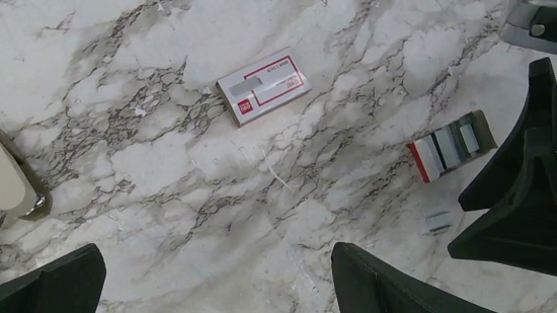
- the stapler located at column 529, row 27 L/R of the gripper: right
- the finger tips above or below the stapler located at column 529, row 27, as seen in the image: below
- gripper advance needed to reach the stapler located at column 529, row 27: 4 inches
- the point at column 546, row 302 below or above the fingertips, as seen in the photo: below
